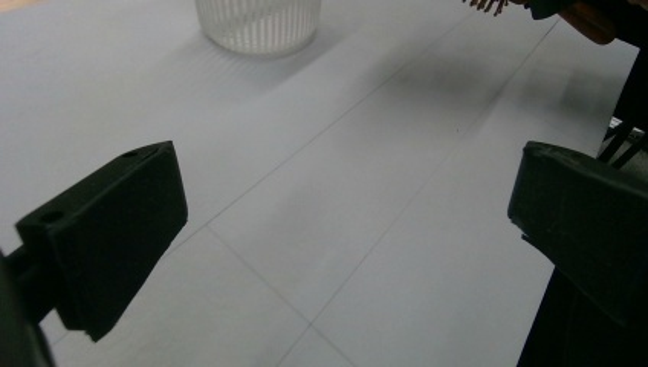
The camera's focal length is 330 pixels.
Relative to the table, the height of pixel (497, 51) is 0.0 in.
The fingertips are 4.7 in off the table.
